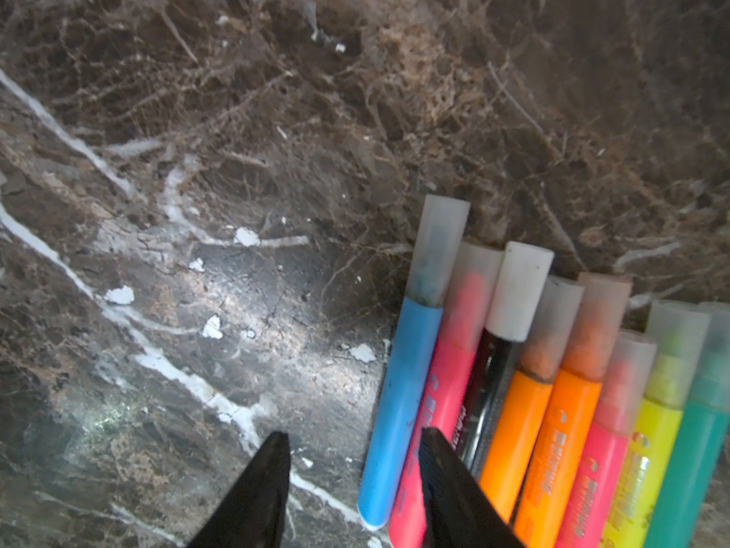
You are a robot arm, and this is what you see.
Depth of the surface at (456,215) from the viewer?
4.4 in
What's nearer the camera in this picture, the surface at (435,493) or the surface at (217,234)?
the surface at (435,493)
What is the depth value of the surface at (617,64)?
4.1 in
From the surface at (217,234), how far is the surface at (245,319)?
1.3 in
Tell me the distance from the camera to the surface at (165,217).
4.5 in
